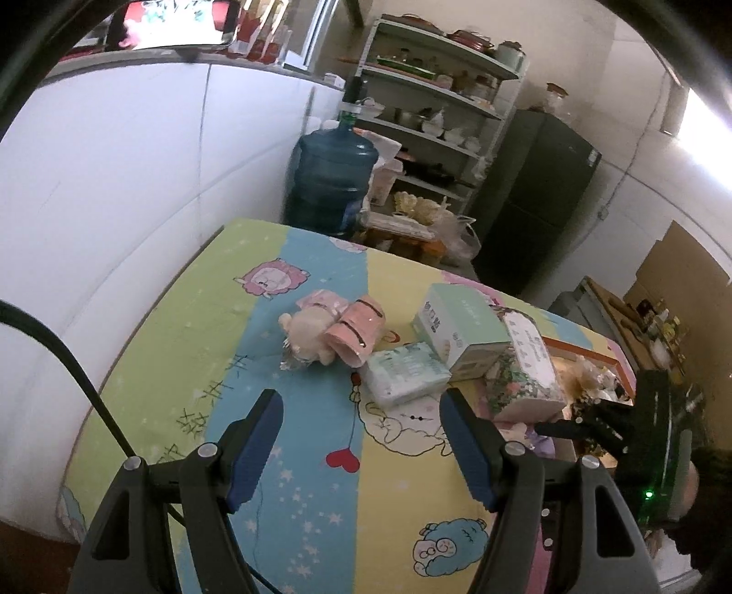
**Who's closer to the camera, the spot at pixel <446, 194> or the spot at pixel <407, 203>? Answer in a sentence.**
That's the spot at pixel <407, 203>.

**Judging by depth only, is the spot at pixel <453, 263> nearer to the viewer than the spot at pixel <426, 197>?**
Yes.

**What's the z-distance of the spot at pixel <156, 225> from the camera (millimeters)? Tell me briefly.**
237 mm, roughly.

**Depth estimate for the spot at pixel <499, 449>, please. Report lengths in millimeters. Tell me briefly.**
Looks like 74 mm.

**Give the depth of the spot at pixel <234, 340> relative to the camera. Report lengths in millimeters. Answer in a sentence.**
It's 257 mm away.

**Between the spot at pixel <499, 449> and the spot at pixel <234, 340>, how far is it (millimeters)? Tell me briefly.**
Best guess: 251 mm.

